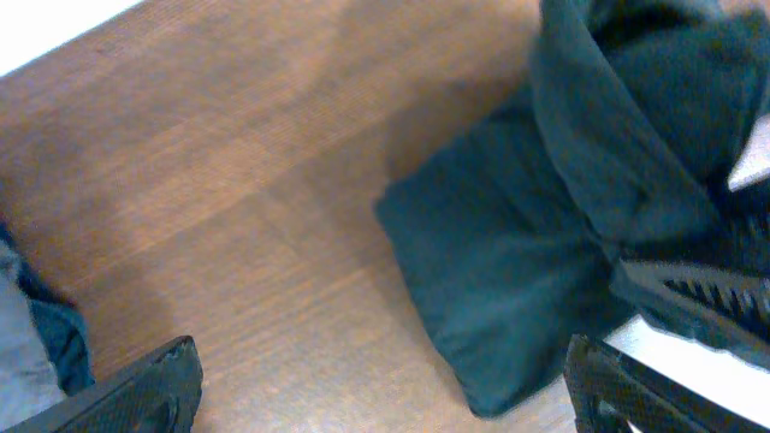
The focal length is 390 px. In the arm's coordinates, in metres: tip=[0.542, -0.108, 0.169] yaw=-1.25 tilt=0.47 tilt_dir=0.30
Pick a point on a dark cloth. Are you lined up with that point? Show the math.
Dark cloth: at (60, 324)
Where the gripper would land: (382, 268)
Offset right in the image ~ -0.207 m
Offset up in the image ~ -0.036 m
Image right, in the arm's axes = (cos(yaw), sin(yaw)) = (cos(-1.25), sin(-1.25)) = (0.315, -0.949)
Image up, in the arm's axes = (-sin(yaw), cos(yaw)) = (0.949, 0.315)
Move = offset right * image right + offset up * image up = -0.207 * (0.315, -0.949) + (-0.036) * (0.949, 0.315) = (-0.099, 0.185) m
New position = tip + move = (0.542, -0.108) + (-0.099, 0.185) = (0.443, 0.077) m
Length of the move = sqrt((-0.099)**2 + 0.185**2) = 0.210 m
Lined up (within 0.02 m)? 0.210 >= 0.02, so no
